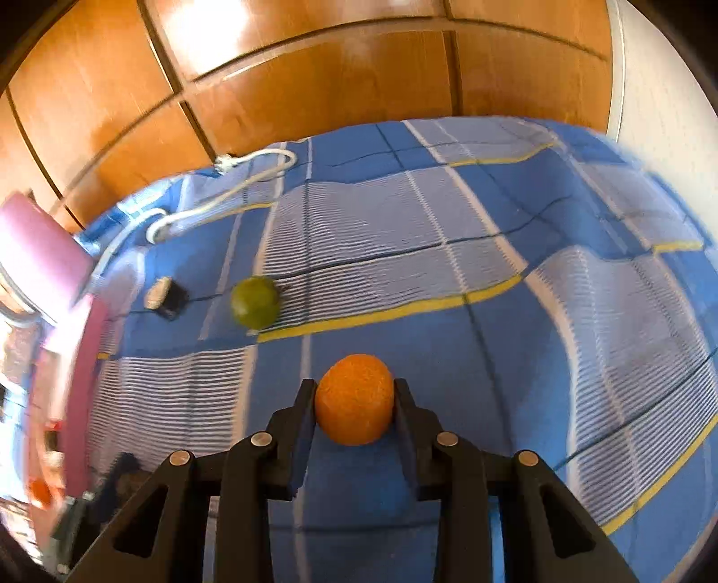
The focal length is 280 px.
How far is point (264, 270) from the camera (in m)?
0.199
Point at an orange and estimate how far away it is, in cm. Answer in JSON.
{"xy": [355, 393], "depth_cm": 10.1}
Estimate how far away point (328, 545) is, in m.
0.085
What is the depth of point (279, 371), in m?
0.148
